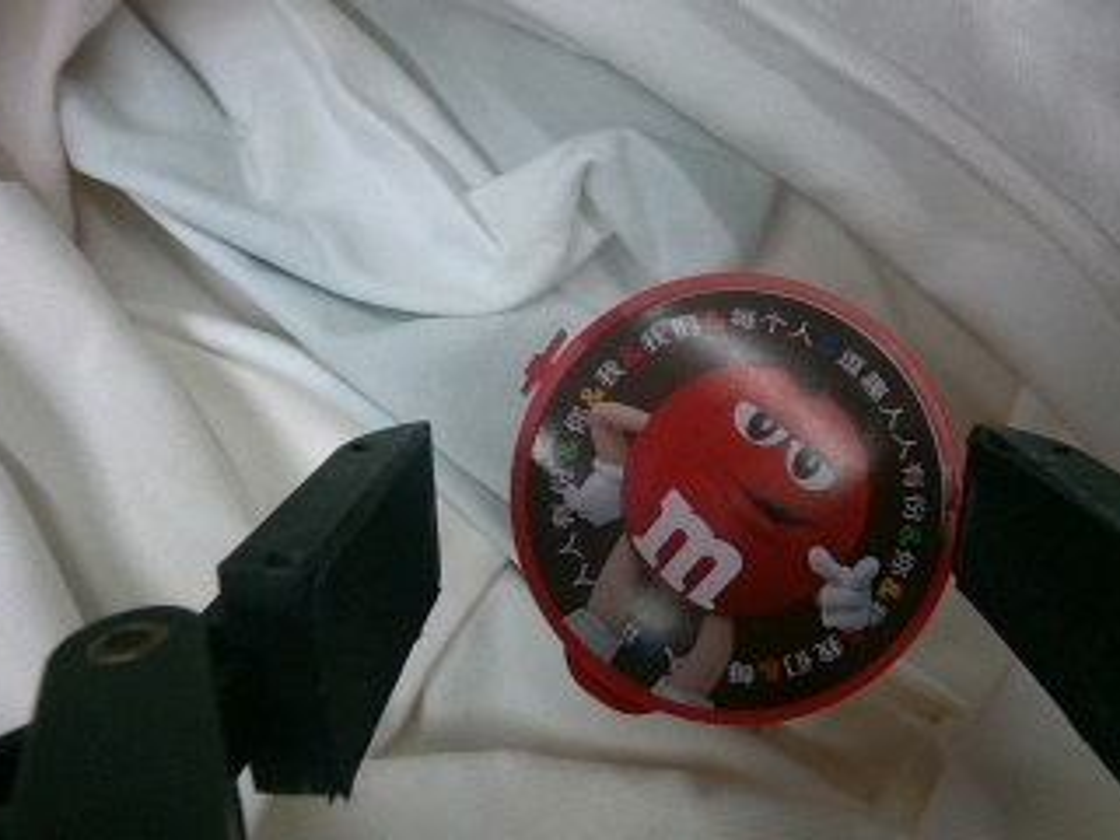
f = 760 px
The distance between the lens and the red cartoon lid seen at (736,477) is 104 millimetres.
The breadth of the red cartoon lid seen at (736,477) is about 56 millimetres.
